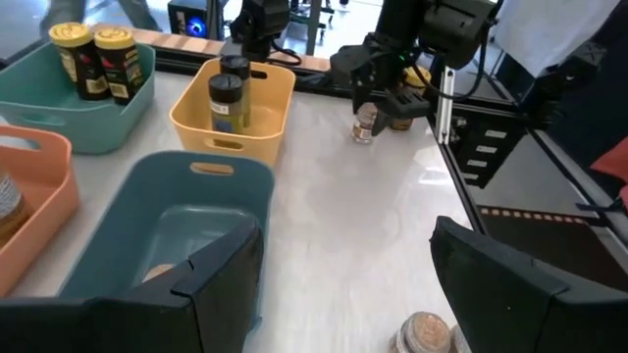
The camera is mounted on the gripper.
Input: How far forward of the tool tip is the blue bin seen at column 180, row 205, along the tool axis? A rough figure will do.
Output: Looks like 0.24 meters.
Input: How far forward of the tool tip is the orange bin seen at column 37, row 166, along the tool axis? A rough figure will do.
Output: Looks like 0.24 meters.
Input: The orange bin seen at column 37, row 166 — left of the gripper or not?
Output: Yes.
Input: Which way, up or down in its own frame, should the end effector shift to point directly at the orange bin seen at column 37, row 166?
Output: It's down.
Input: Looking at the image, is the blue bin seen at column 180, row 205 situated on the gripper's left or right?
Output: Left, as far as I can tell.
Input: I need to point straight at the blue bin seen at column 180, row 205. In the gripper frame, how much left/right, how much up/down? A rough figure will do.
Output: It's 0.17 meters to the left and 0.10 meters down in the gripper's frame.
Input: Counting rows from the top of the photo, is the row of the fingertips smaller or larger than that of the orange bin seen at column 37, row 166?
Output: The row number is larger for the fingertips.
